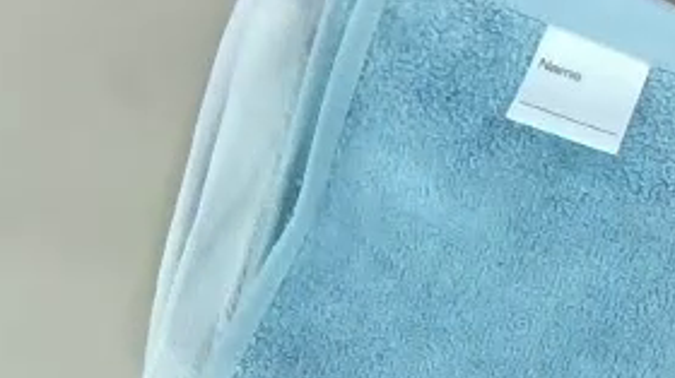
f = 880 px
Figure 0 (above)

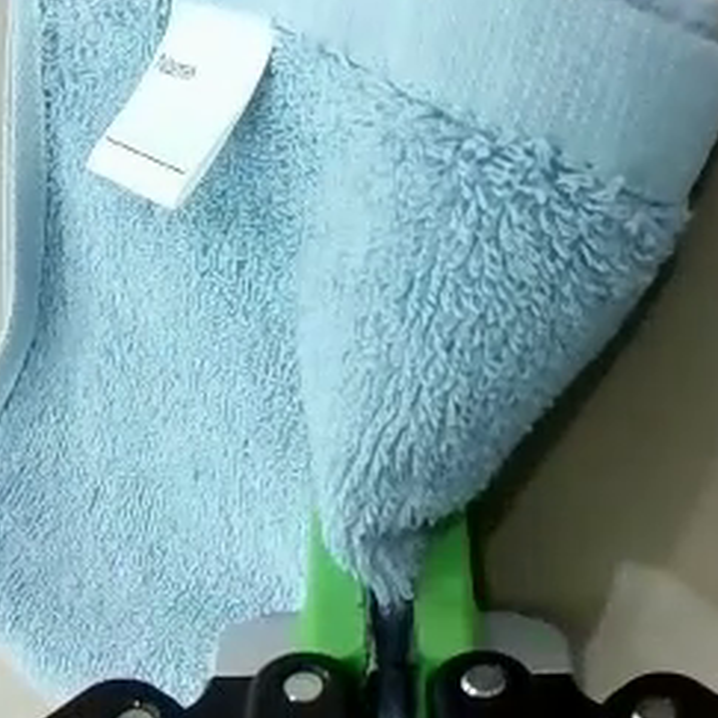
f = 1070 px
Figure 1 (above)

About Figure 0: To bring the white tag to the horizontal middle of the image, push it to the left.
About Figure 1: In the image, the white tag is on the left.
